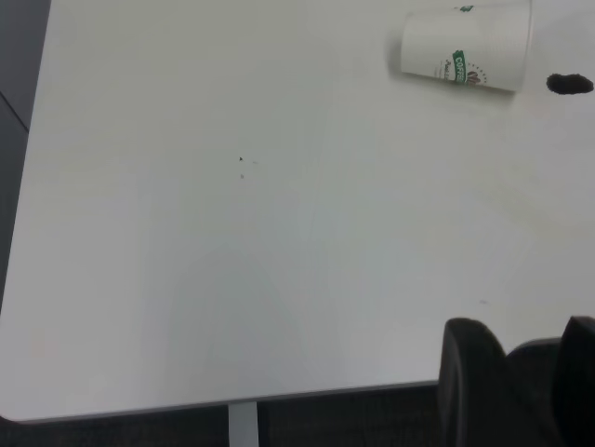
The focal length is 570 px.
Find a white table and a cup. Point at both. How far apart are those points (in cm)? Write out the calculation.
White table: at (232, 278), depth ~ 50.9 cm
Cup: at (465, 47), depth ~ 54.8 cm
Difference across the image ~ 30.8 cm
Depth difference = 54.8 - 50.9 = 3.9 cm
Total distance = sqrt(difference across the image**2 + depth difference**2) = sqrt(30.8**2 + 3.9**2) = 31.0 cm
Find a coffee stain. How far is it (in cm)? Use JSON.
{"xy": [570, 84], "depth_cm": 58.9}
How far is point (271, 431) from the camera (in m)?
1.199
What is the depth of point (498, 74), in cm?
55.3
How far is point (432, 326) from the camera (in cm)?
48.3
